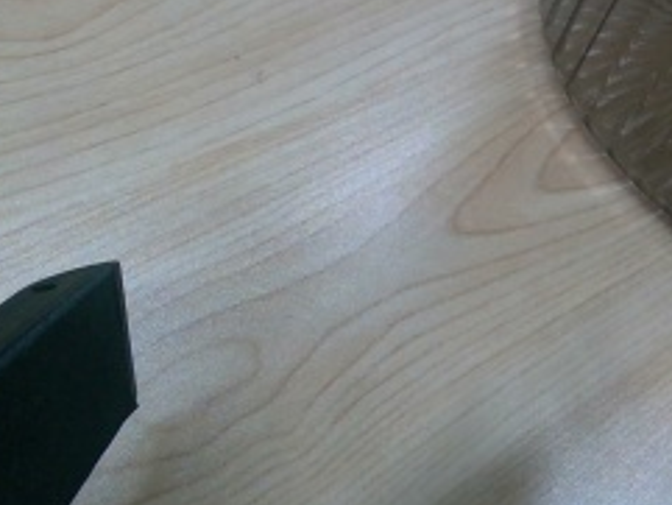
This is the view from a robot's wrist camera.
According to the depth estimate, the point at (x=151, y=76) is 148mm from the camera.
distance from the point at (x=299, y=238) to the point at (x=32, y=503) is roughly 76mm
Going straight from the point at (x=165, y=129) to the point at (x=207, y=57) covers 25mm.
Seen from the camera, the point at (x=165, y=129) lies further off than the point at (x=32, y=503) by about 74mm.
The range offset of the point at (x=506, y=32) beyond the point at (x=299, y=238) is 43mm.
